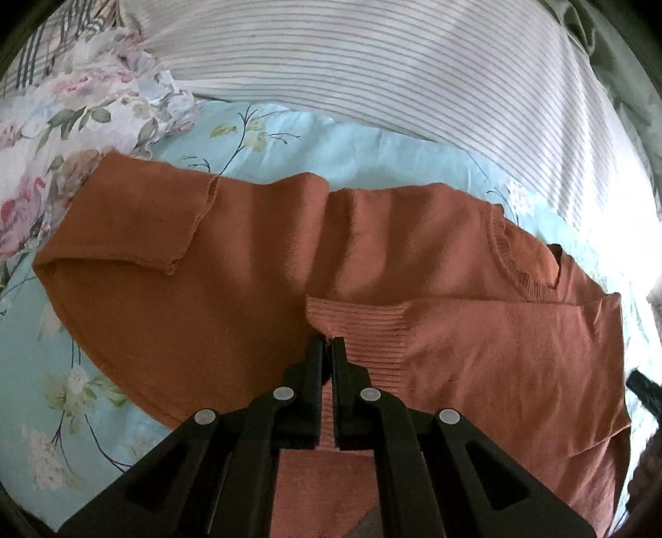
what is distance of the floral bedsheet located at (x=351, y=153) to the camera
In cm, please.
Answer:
23.1
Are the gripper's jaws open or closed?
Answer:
Nearly closed
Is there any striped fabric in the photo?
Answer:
Yes
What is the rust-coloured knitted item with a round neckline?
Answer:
A sweater
